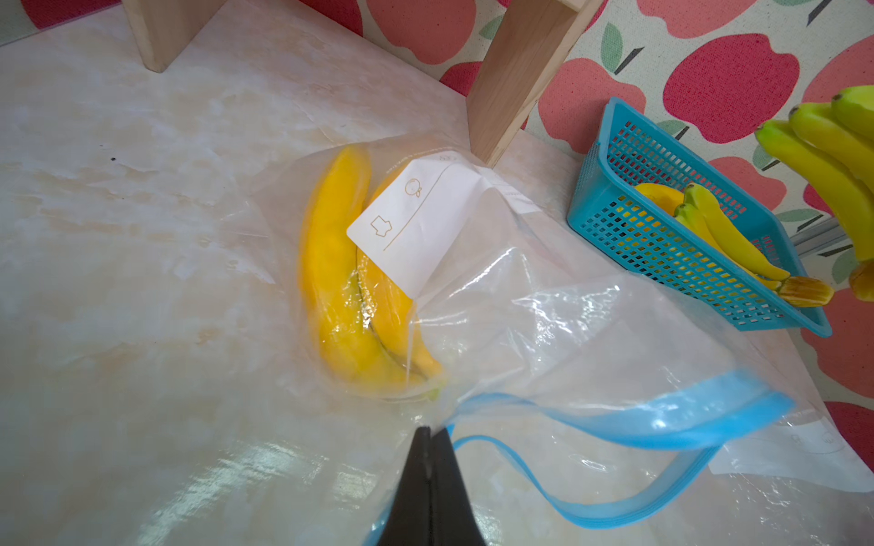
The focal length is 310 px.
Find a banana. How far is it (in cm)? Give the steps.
Location: (739, 249)
Endpoints: (686, 190), (773, 280)
Apparent size = sqrt((773 - 686)**2 + (280 - 190)**2) = 125 px
Actual size ~ 15.5 cm
Depth = focal length * actual size / apparent size = 310 * 15.5 / 125 = 38.4 cm
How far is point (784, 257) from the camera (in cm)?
45.8
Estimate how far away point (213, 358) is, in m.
0.214
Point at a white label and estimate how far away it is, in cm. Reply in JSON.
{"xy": [405, 230], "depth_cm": 16.5}
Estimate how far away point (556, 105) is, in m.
0.564
